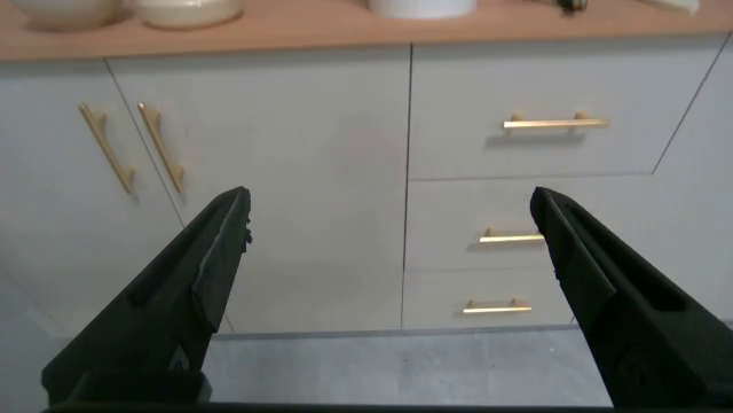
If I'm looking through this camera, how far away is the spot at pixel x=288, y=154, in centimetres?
Approximately 54.8 centimetres
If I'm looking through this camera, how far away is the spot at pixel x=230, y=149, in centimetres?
Approximately 54.2 centimetres
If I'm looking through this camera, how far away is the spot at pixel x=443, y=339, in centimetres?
Approximately 90.7 centimetres
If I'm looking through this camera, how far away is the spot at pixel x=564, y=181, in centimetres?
Approximately 59.7 centimetres
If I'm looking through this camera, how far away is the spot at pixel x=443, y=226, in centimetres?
Approximately 64.5 centimetres
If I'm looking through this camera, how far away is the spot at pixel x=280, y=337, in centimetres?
Approximately 93.3 centimetres
